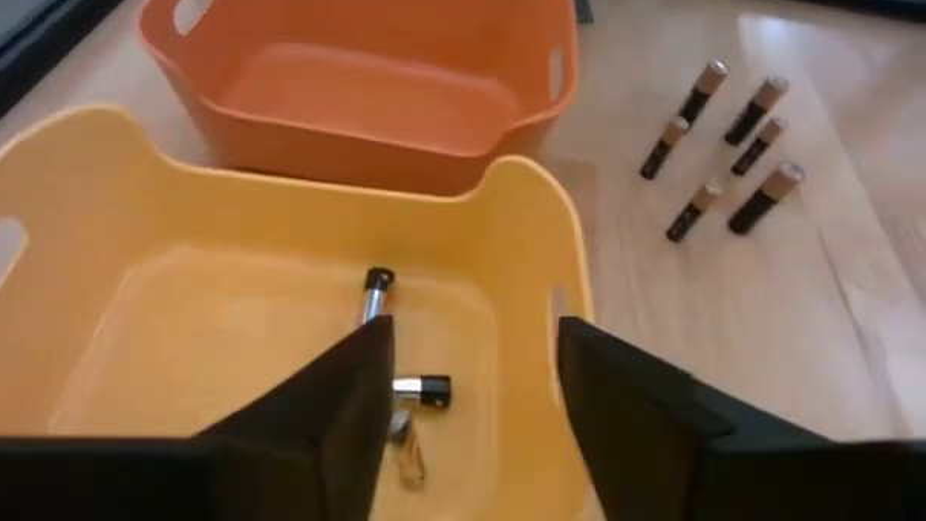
Left or right: which way must the jaws travel to line up with the yellow bin near [155, 285]? -> left
So if I just push forward from here, do I pass within 50 mm of the orange bin near [366, 77]? Yes or no? -> no
What tool-frame translation puts the tip on the dark battery near [784, 178] (millimetres)? -> 169 mm to the right / 3 mm up / 158 mm forward
What distance along the pointing axis separates the jaws from the yellow bin near [155, 285] (millimetres)? -> ~107 mm
how far till the fingertips are even with the orange bin near [366, 77]
Measure in millimetres. -> ~253 mm
